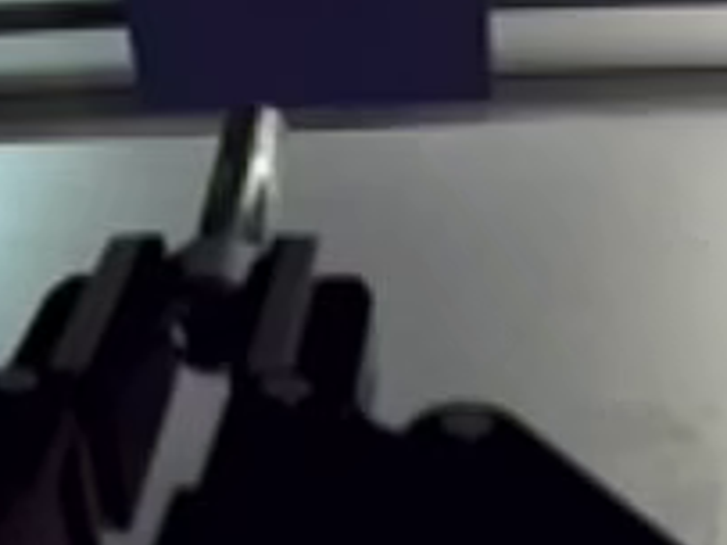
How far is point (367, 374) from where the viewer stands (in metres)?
0.152

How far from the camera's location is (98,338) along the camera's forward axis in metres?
0.148

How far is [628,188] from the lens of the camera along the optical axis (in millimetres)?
372

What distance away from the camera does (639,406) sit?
0.424 meters

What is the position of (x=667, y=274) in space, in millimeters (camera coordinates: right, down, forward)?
(88, 1, 390)

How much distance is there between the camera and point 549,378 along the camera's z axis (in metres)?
0.419

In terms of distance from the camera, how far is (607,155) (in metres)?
0.365

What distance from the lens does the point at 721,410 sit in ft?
1.390

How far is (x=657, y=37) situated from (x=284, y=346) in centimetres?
23.3

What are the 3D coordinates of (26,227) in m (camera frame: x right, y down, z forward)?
(-0.097, -0.012, 0.389)

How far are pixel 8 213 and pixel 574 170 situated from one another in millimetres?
161

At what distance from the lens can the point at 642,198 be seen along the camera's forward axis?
37.4 centimetres

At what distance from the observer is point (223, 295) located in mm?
166

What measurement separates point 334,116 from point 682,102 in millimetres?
92

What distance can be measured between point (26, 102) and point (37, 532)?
0.886 feet

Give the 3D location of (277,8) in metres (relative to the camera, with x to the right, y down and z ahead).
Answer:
(-0.017, -0.053, 0.272)

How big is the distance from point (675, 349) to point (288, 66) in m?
0.181

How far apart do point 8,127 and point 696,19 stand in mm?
189
